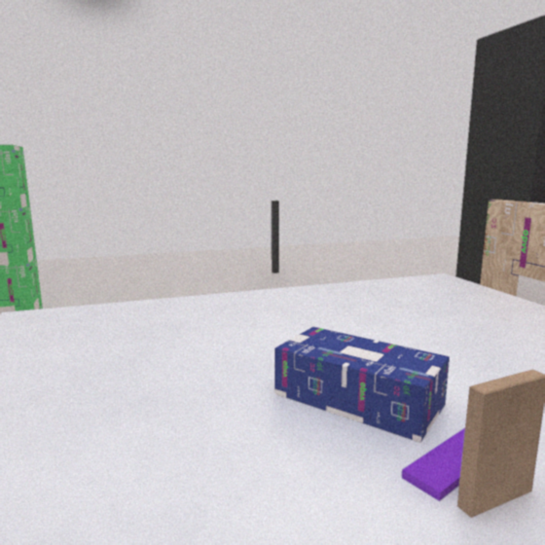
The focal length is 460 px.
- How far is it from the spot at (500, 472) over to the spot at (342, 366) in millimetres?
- About 136 mm
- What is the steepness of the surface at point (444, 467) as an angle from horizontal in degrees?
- About 0°
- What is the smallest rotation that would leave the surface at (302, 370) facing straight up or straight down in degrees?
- About 90°
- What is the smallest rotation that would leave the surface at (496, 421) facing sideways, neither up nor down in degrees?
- About 0°
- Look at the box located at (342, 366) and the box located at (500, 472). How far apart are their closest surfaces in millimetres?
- About 61 mm
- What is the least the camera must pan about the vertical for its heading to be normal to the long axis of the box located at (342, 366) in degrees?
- About 35°
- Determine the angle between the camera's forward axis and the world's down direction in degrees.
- About 77°
